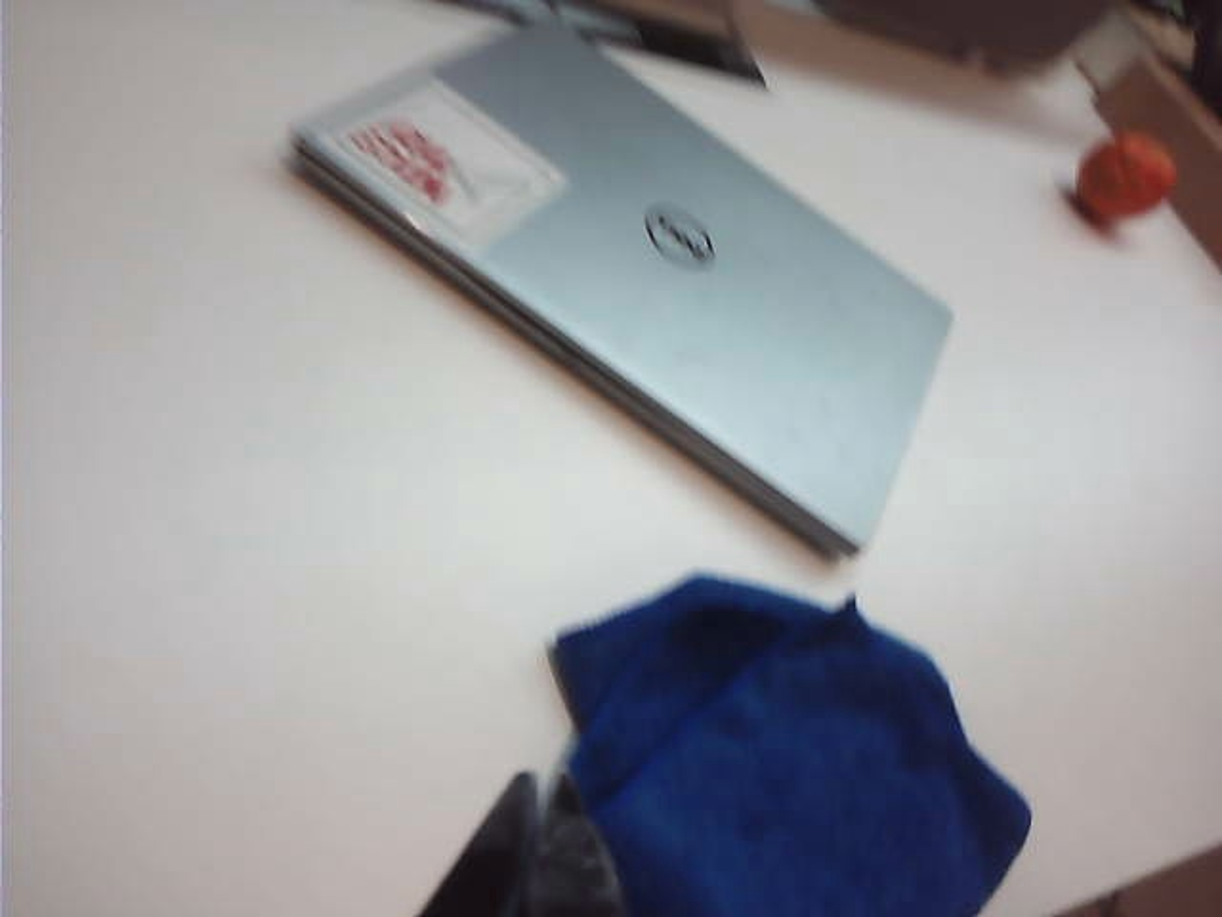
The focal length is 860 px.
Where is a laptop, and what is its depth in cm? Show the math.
Location: (650, 268)
Edges: (398, 74), (907, 446)
Size in pixels = sqrt((907 - 398)^2 + (446 - 74)^2) = 630 px
True size ≈ 32.1 cm
Distance = focal length * true size / size in pixels = 860 * 32.1 / 630 = 43.8 cm
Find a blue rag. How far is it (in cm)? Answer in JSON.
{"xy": [787, 770], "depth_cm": 31.5}
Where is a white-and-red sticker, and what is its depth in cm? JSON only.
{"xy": [442, 157], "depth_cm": 41.9}
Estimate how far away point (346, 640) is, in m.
0.287
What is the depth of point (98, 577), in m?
0.266
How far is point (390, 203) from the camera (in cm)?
38.7
